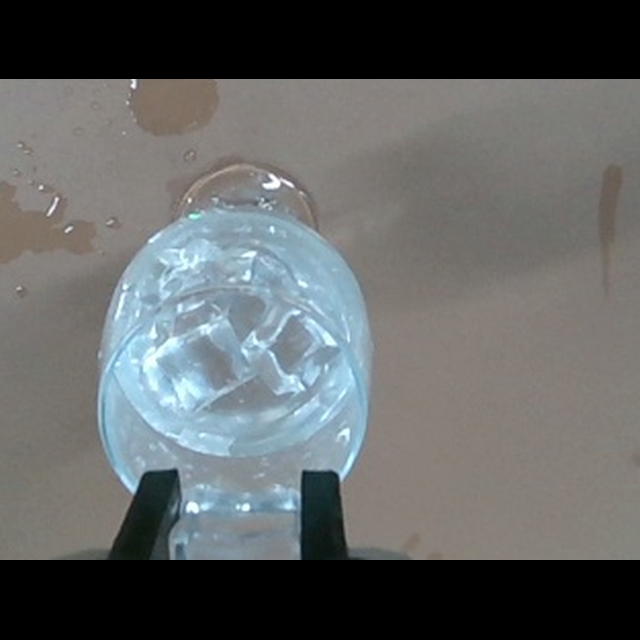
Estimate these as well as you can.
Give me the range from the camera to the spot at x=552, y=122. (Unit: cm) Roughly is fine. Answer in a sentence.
The spot at x=552, y=122 sits 36cm from the camera.
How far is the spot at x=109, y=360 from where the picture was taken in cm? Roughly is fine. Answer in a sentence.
The distance from the camera to the spot at x=109, y=360 is 19cm.
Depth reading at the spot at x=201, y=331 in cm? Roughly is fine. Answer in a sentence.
The distance from the camera to the spot at x=201, y=331 comes out to 19cm.
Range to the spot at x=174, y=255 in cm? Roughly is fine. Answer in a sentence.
The scene depth at the spot at x=174, y=255 is 21cm.
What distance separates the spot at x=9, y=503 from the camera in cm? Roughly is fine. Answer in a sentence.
The camera is separated from the spot at x=9, y=503 by 41cm.
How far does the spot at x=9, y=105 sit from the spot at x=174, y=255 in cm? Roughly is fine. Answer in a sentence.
The spot at x=174, y=255 and the spot at x=9, y=105 sit about 19cm from each other.
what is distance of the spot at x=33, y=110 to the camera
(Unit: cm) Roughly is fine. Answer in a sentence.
The depth of the spot at x=33, y=110 is 35cm.
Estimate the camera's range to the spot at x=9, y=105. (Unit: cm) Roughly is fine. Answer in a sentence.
The spot at x=9, y=105 is at a depth of 34cm.
